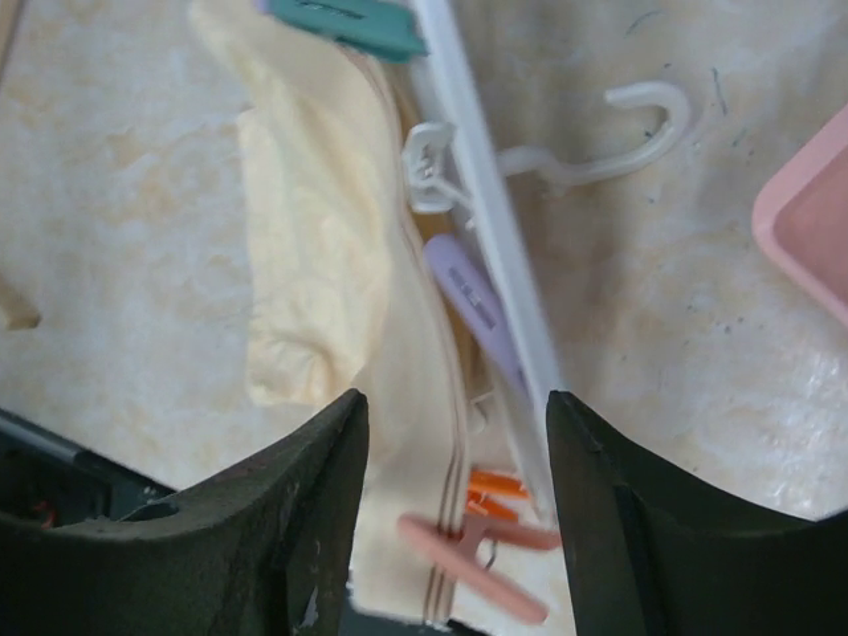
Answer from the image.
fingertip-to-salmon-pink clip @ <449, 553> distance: 0.070 m
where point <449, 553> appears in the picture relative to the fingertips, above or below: below
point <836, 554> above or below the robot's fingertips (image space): below
